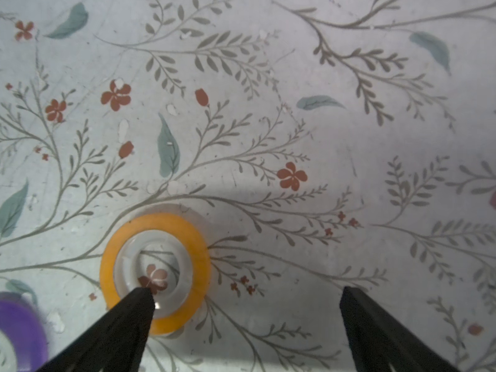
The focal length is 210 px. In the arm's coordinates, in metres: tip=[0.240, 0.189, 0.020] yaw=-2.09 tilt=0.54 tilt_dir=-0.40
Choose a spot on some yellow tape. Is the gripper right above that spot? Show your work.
Yellow tape: pixel (167, 222)
Spot straight below the gripper: (249, 288)
Gap right in the picture ≈ -0.043 m
Gap up in the picture ≈ 0.032 m
Picture right, in the arm's axes = (cos(yaw), sin(yaw)) = (cos(-2.09), sin(-2.09)) = (-0.496, -0.868)
Picture up, in the arm's axes = (-sin(yaw), cos(yaw)) = (0.868, -0.496)
Move = gap right * picture right + gap up * picture up = -0.043 * (-0.496, -0.868) + 0.032 * (0.868, -0.496) = (0.049, 0.021) m
New position = tip + move = (0.240, 0.189) + (0.049, 0.021) = (0.289, 0.210) m
Distance to move = sqrt(0.049^2 + 0.021^2) = 0.053 m
Lined up (within 0.02 m)? 0.053 >= 0.02, so no
